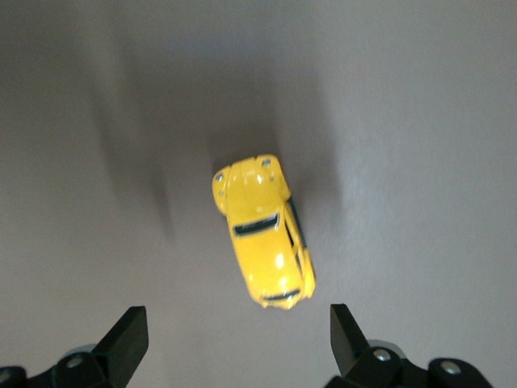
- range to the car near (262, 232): 18.4 centimeters.
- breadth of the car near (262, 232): 4.2 centimeters.
